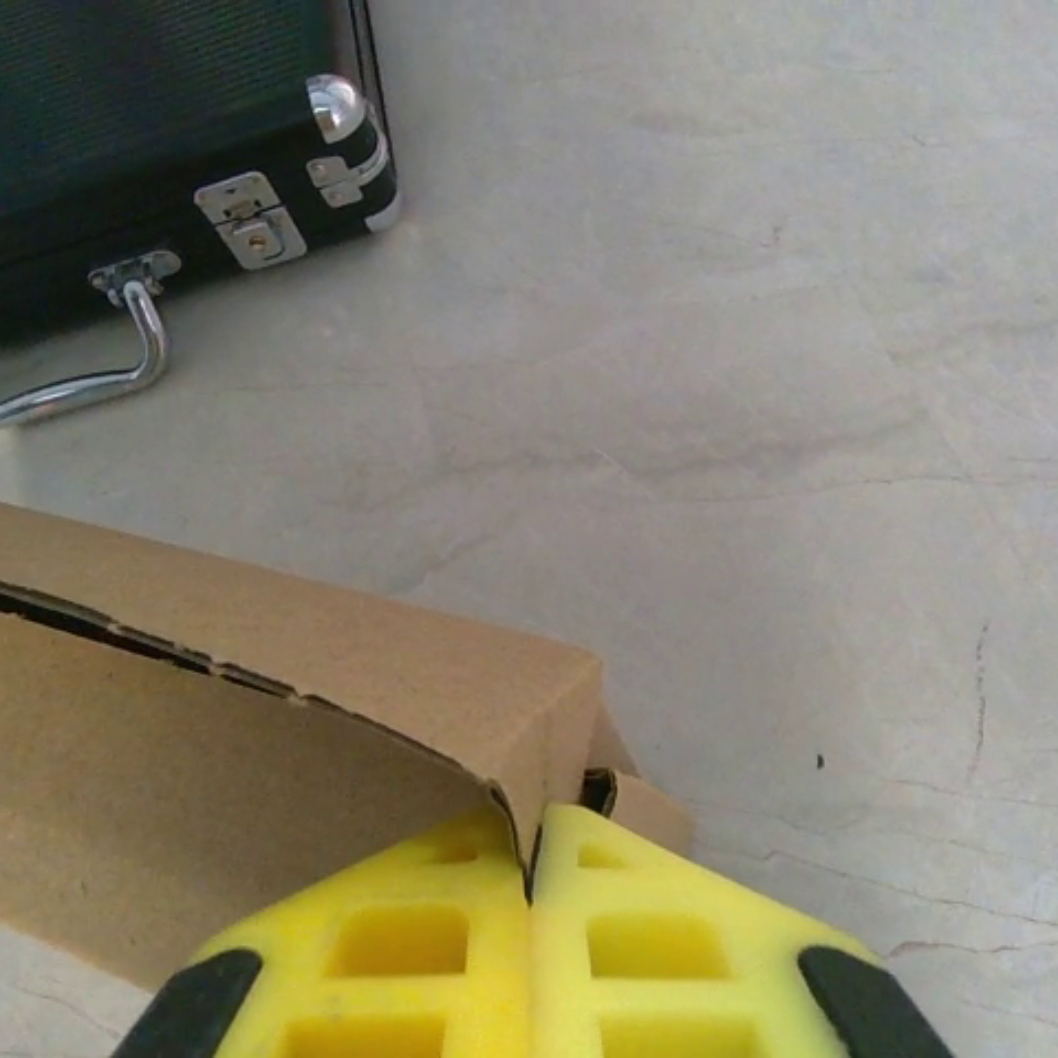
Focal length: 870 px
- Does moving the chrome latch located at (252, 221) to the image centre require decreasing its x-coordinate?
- no
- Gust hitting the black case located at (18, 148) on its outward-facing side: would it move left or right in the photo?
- right
